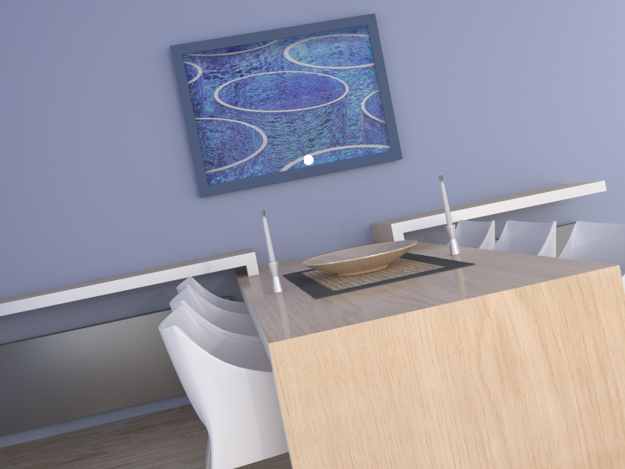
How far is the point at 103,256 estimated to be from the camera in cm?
395

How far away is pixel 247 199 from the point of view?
4.07 metres

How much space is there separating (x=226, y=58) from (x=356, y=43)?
79 cm

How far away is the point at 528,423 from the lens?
1.87 m

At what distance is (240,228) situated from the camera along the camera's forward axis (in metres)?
4.06

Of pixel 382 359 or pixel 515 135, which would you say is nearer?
pixel 382 359

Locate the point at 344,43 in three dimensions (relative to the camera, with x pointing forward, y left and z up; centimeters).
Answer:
(406, -19, 116)

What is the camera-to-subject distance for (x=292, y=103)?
4.02m

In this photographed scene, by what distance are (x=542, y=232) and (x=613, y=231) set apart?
0.53 metres

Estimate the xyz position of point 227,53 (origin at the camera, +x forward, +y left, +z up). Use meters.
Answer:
(3.96, 0.50, 1.07)

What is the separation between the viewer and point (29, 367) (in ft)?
12.5

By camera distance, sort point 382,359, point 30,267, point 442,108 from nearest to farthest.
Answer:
point 382,359 → point 30,267 → point 442,108

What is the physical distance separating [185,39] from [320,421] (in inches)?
113

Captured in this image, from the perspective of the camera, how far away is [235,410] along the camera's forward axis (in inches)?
74.9

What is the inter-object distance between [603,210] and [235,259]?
8.08 ft

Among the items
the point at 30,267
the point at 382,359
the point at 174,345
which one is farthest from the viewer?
the point at 30,267

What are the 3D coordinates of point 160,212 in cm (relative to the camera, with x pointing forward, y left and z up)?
(399, 90, 13)

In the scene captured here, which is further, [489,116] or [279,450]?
[489,116]

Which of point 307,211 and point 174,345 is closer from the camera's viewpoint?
point 174,345

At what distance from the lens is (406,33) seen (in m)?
4.19

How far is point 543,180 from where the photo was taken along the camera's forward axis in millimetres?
4352

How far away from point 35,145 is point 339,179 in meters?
1.80

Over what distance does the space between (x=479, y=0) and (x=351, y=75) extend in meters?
0.99
